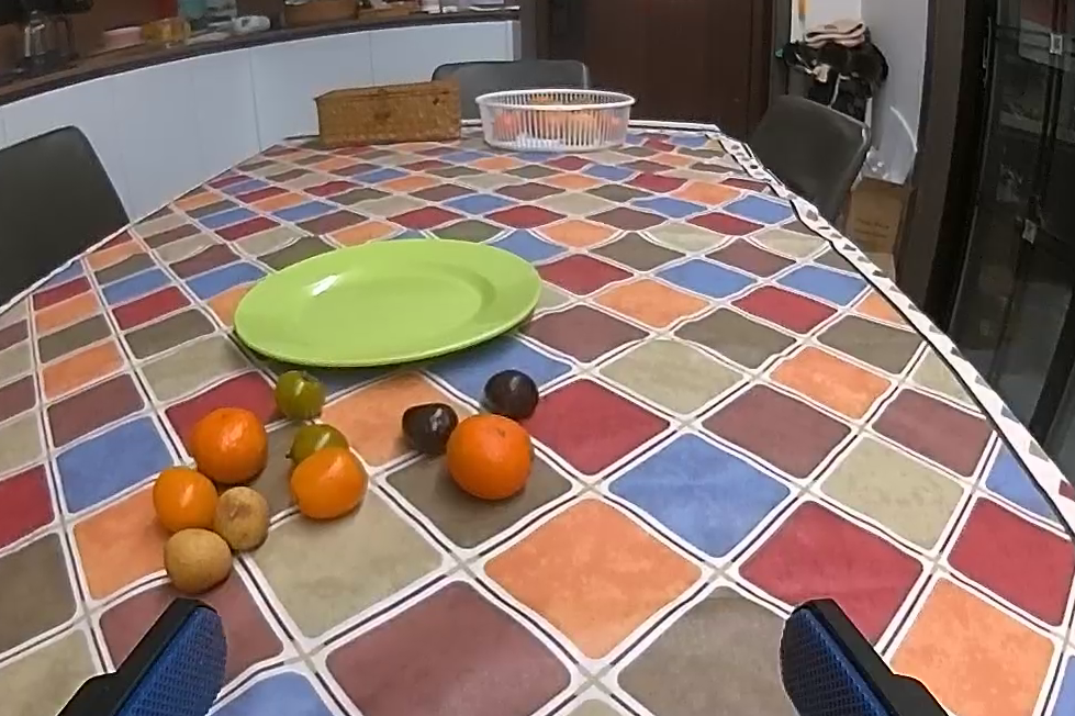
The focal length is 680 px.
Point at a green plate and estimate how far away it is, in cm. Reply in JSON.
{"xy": [399, 301], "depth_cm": 49.1}
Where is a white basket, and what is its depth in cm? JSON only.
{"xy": [515, 118], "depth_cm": 95.9}
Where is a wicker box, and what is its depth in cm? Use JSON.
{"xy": [374, 112], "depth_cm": 108.7}
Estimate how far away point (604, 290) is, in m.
0.51
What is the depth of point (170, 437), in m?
0.36
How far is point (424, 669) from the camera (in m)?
0.23
